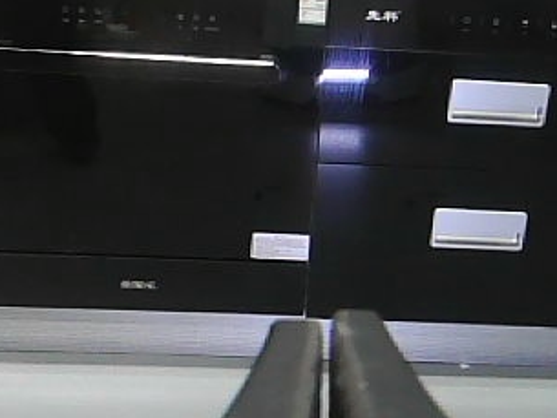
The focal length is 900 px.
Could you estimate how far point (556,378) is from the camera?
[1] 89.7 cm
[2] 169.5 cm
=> [2]
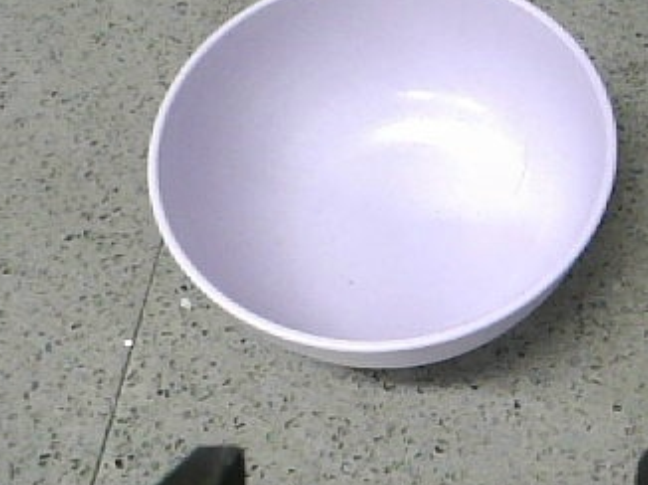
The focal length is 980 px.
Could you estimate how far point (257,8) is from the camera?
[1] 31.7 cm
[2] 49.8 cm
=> [1]
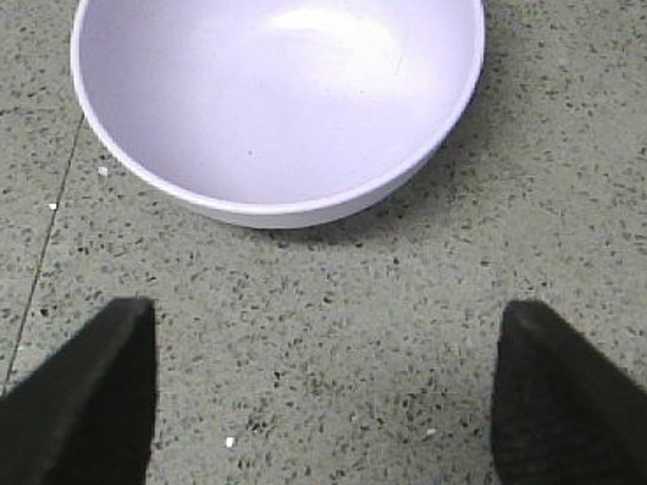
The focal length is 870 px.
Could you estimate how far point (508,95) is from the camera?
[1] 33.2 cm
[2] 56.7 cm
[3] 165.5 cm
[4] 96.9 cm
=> [1]
